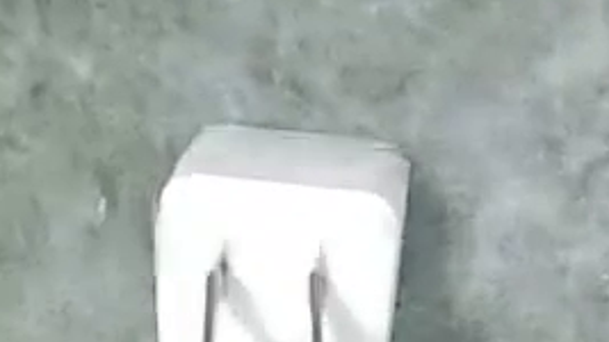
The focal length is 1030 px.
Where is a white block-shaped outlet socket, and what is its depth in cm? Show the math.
Pixel: (279, 210)
Opposite edges: (156, 268), (394, 294)
Apparent size = √((394 − 156)² + (294 − 268)²) = 239 px
Actual size ≈ 3.0 cm
Depth = focal length × actual size ÷ apparent size = 1030 × 3.0 ÷ 239 = 12.9 cm
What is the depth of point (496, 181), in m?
0.133
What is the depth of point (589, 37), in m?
0.121
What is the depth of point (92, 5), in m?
0.133
